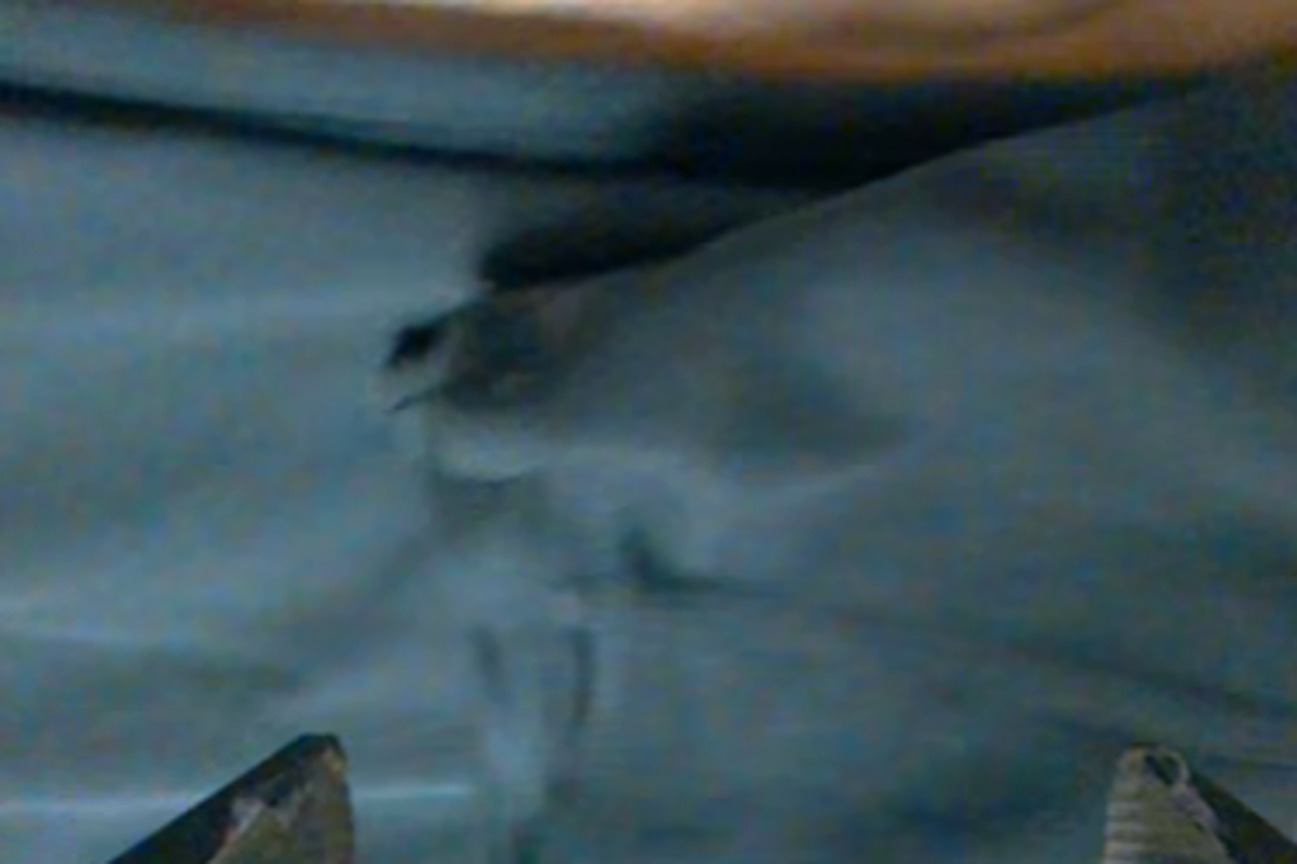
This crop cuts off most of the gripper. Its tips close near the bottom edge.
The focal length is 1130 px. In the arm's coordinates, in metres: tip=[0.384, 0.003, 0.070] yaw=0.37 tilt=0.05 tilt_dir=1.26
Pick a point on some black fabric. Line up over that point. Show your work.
Black fabric: pixel (716, 452)
Going straight down, the gripper lands at: (719, 488)
Gap right in the image ≈ -0.001 m
Gap up in the image ≈ 0.006 m
Image right, in the arm's axes = (cos(yaw), sin(yaw)) = (cos(0.37), sin(0.37)) = (0.932, 0.362)
Image up, in the arm's axes = (-sin(yaw), cos(yaw)) = (-0.362, 0.932)
Move = gap right × image right + gap up × image up = -0.001 × (0.932, 0.362) + 0.006 × (-0.362, 0.932) = (-0.003, 0.005) m
Target = tip + move = (0.384, 0.003) + (-0.003, 0.005) = (0.381, 0.008) m
Length of the move = √((-0.003)² + 0.005²) = 0.006 m
Lined up before moving (within 0.02 m)? 0.006 < 0.02, so yes
